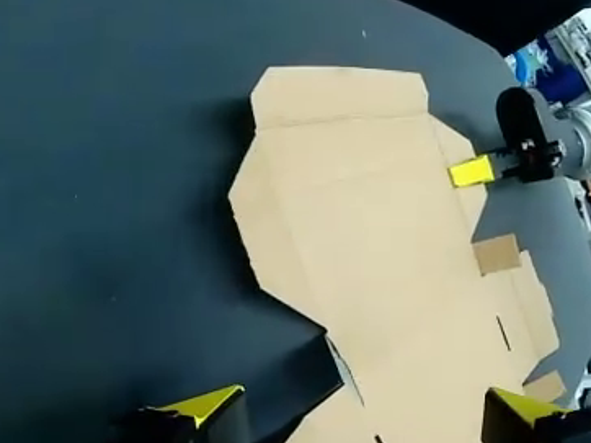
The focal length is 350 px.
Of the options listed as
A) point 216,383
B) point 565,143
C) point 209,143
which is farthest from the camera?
point 565,143

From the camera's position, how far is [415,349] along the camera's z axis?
240 mm

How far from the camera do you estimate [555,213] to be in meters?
0.477

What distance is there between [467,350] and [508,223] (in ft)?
0.637

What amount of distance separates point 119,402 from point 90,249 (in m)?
0.084

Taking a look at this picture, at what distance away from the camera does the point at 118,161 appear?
0.196 m

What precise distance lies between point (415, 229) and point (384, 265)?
5.4cm

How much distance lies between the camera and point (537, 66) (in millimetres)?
2725

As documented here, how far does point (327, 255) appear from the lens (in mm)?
234

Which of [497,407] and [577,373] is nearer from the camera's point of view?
[497,407]

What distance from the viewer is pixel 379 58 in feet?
1.188

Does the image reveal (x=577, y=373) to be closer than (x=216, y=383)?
No

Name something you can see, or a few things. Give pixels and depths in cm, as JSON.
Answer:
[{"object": "box", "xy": [366, 247], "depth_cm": 25.3}]

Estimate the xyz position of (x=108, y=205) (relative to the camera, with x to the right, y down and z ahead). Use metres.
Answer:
(-0.113, -0.013, 0.185)

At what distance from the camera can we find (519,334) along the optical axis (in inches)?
12.19

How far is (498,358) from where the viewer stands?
0.280 metres

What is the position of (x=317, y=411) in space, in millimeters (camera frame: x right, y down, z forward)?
(10, 115, 189)

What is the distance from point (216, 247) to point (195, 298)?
0.109 feet
